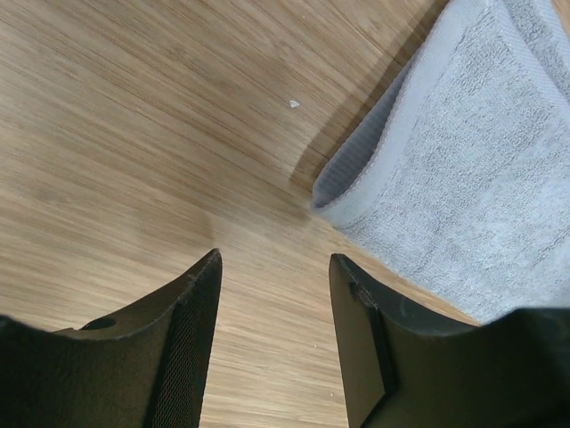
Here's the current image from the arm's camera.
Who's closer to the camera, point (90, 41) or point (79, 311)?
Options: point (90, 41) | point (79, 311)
point (90, 41)

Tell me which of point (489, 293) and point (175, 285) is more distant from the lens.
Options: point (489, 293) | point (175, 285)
point (489, 293)

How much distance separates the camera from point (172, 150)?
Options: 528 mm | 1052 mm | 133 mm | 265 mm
133 mm

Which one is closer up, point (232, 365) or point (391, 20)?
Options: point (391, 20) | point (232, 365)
point (391, 20)

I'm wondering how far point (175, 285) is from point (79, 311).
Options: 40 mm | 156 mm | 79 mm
79 mm

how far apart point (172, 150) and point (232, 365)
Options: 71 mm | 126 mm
126 mm

